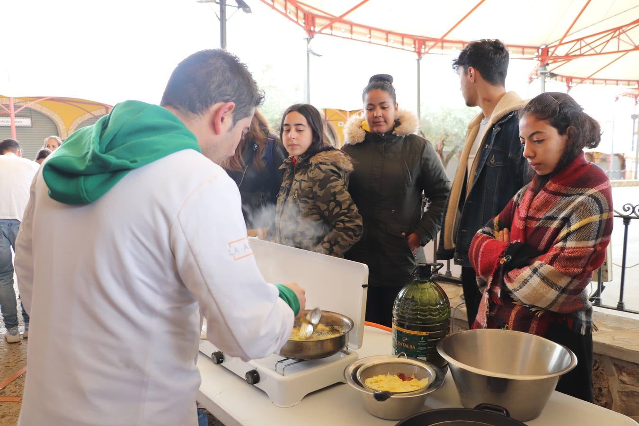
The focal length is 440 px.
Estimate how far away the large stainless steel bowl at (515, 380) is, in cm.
111.8
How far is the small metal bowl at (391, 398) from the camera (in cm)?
111.5
